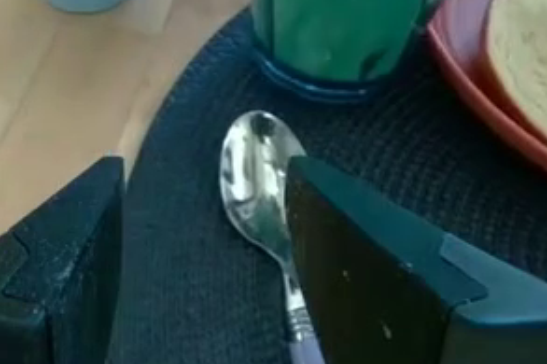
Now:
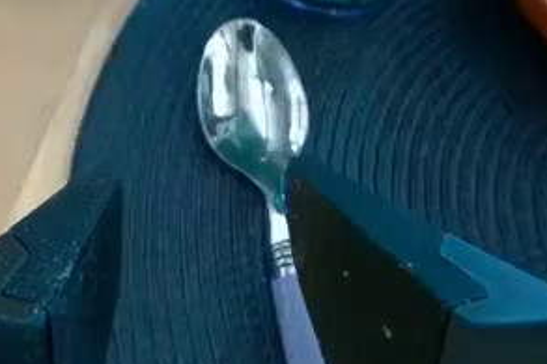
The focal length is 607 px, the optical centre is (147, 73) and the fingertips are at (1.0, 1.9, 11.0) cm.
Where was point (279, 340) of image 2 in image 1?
out of view
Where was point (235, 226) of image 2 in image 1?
[257, 296]
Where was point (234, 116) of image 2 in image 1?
[252, 199]
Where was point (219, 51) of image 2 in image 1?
[236, 140]
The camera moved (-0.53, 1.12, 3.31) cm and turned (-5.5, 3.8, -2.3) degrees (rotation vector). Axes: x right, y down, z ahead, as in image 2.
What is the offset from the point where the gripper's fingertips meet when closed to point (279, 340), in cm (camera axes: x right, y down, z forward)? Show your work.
Match in image 1: out of view, so can't triangulate
Depth by eye ≈ 16.4 cm
Right of the camera = (x − centre x) × depth / focal length = (279 − 147) × 16.4 / 607 = 3.6 cm
Down from the camera = (y − centre y) × depth / focal length = (340 − 73) × 16.4 / 607 = 7.2 cm
From the fingertips = (right, down, depth) − fingertips = (3.6, 7.2, 16.4) − (1.0, 1.9, 11.0) = (2.6, 5.3, 5.4) cm
Is that point where the fingertips would close? no
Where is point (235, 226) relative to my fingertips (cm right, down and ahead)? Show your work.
Match in image 1: (257, 296)
Lens distortion: small
Corrected for the turn = (257, 296) rotated by (5.5, -3.8, 2.3) degrees = (206, 233)
Shift in x = 206 − 235 = -29 px
Pixels from centre = 206 − 147 = 59 px
Depth = (focal length × move right − pixels from centre × move ahead) / shift = (607 × (-0.53) − 59 × 3.31) / (-29) = (-321.71 − 195.29) / (-29) = -517 / (-29) = 17.8 cm
Right of the camera = (x − centre x) × depth / focal length = (235 − 147) × 17.8 / 607 = 2.6 cm
Down from the camera = (y − centre y) × depth / focal length = (226 − 73) × 17.8 / 607 = 4.5 cm
From the fingertips = (right, down, depth) − fingertips = (2.6, 4.5, 17.8) − (1.0, 1.9, 11.0) = (1.6, 2.6, 6.8) cm
Is that point where the fingertips would close? no
